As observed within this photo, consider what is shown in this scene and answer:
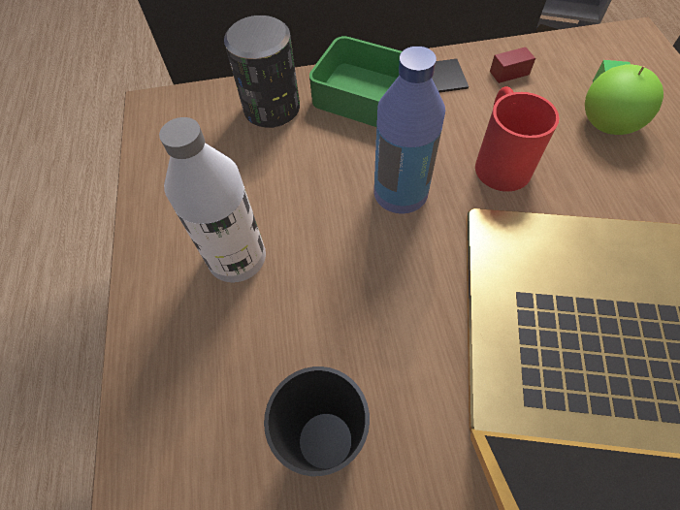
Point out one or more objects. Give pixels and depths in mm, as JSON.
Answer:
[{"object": "cup", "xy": [316, 421], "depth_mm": 412}, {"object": "bottle", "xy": [408, 134], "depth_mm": 420}, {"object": "can", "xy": [264, 70], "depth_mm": 520}, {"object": "tile", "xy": [449, 76], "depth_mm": 632}]

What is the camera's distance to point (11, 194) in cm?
160.7

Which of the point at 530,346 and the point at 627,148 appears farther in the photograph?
the point at 627,148

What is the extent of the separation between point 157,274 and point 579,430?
1.411ft

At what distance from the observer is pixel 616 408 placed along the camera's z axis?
1.311 feet

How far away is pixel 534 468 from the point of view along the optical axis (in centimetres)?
33.6

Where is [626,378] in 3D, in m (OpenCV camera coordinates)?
(0.254, 0.110, 0.412)

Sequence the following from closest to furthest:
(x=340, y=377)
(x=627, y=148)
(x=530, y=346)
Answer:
(x=340, y=377) < (x=530, y=346) < (x=627, y=148)

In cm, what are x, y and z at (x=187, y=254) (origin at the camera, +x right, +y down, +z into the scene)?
(-16.6, 0.0, 50.8)

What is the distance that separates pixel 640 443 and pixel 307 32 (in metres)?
0.865

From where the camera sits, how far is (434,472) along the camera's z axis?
0.391 m

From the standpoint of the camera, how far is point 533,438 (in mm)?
387

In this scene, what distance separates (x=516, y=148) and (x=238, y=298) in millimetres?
324

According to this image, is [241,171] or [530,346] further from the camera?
[241,171]

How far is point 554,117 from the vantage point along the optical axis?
0.480 m

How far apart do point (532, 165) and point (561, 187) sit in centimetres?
6.1

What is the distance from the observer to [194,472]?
1.305 ft

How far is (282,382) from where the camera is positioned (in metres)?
0.332
